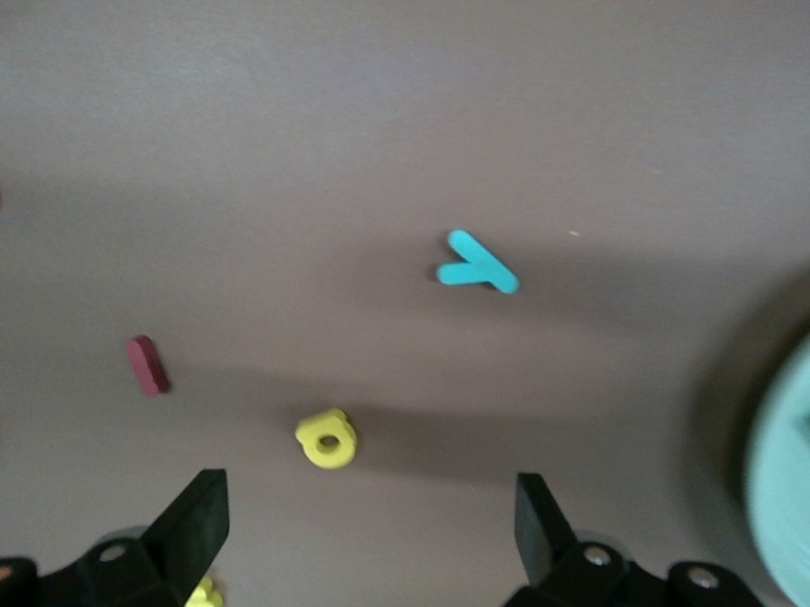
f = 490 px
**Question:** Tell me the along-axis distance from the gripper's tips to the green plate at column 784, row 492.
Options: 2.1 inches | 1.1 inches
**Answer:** 2.1 inches

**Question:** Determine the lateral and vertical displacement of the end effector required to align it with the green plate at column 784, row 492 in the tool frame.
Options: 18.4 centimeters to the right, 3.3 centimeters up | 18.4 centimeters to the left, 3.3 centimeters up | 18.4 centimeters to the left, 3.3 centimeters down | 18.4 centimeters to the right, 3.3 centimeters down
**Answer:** 18.4 centimeters to the right, 3.3 centimeters down

